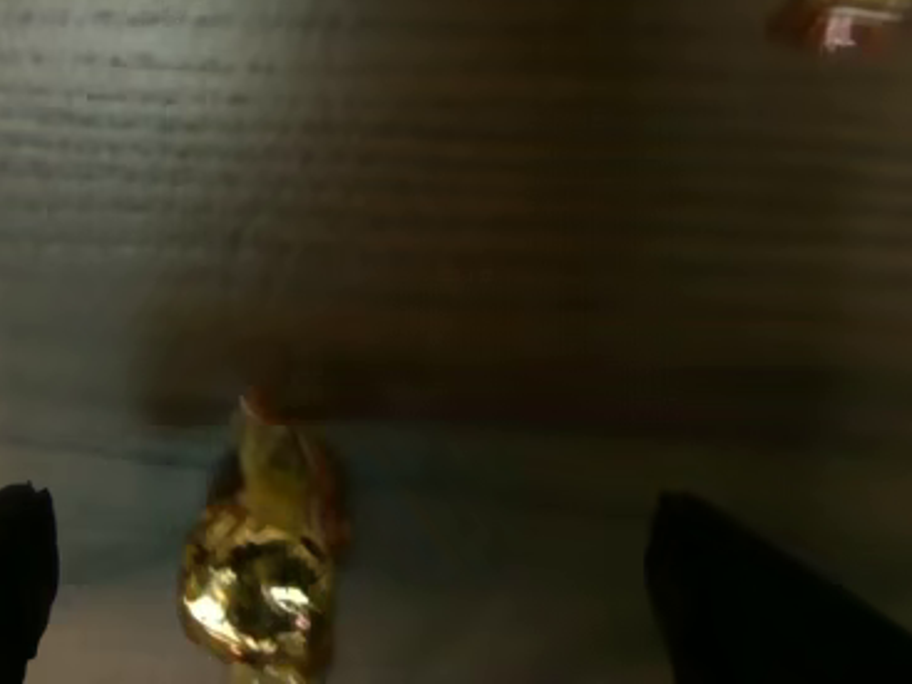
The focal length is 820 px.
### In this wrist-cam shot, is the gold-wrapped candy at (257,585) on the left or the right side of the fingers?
Left

